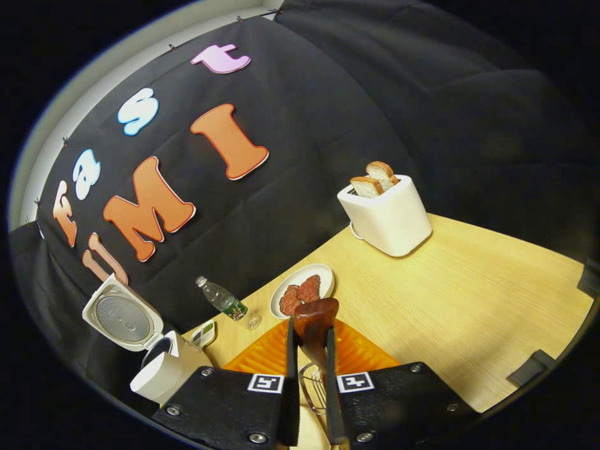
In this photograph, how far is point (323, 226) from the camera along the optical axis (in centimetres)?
73.7

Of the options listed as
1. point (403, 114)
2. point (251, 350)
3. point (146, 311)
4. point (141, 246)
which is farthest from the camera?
point (141, 246)

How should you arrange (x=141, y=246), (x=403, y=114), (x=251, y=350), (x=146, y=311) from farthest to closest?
(x=141, y=246)
(x=403, y=114)
(x=146, y=311)
(x=251, y=350)

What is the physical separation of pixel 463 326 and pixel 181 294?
0.93m

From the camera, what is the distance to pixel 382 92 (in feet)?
1.91

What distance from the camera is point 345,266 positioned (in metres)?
0.51

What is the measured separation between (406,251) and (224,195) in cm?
57.0

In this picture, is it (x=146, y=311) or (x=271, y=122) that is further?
(x=271, y=122)

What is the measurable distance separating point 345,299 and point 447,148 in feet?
2.06

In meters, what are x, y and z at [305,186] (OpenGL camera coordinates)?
(0.017, 0.148, -0.685)

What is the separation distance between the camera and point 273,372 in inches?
2.83

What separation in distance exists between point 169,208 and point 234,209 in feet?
0.80

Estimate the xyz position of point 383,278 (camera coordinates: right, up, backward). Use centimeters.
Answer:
(16.7, -12.3, -37.5)

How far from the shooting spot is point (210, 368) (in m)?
0.06

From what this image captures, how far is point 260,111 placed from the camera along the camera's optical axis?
1.919ft

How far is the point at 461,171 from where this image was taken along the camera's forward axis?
20.33 inches

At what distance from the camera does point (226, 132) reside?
0.59m

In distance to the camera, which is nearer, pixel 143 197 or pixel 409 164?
pixel 143 197

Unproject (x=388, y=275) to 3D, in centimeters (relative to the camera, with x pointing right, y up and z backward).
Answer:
(17.7, -11.5, -37.3)

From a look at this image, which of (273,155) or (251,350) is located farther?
(273,155)

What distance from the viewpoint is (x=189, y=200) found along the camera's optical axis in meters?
0.63

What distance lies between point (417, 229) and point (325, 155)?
43.8cm

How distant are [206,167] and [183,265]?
1.395 ft
